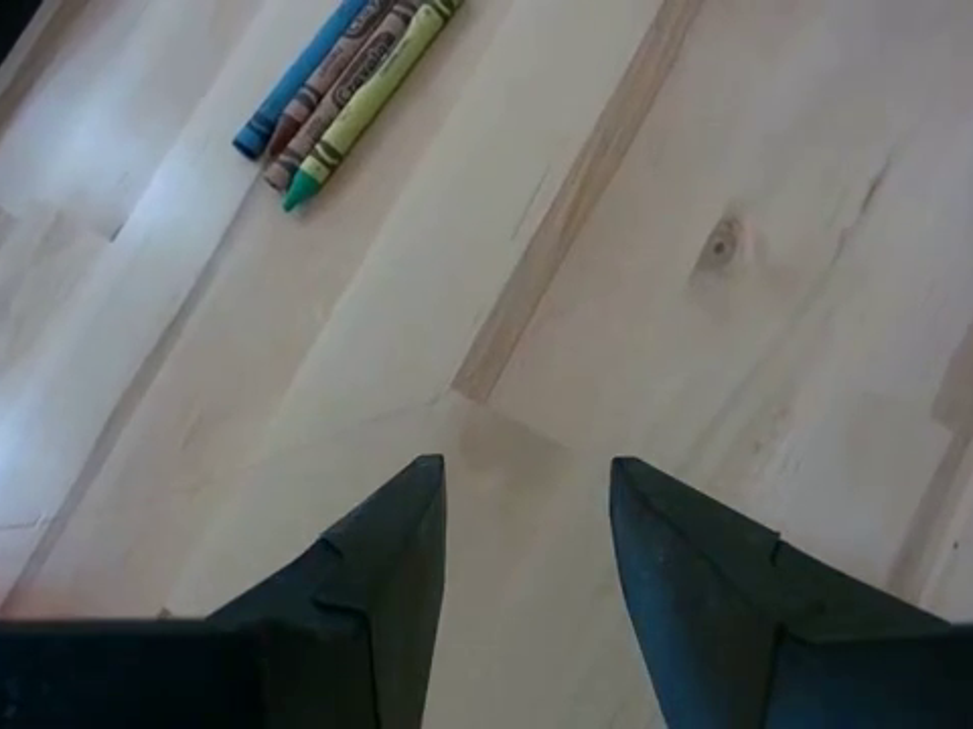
What translation, sideways and vertical only, points the jaws at the brown crayon seen at (309, 92)?
left: 2.5 inches / up: 2.7 inches

Sideways distance, fingertips to the blue crayon seen at (254, 134)?
left: 3.2 inches

Quick one: depth of the blue crayon seen at (254, 134)?
8.4 inches

How far is it, along the gripper's heading, from the fingertips to the brown crayon seen at (309, 92)?
5.2 inches

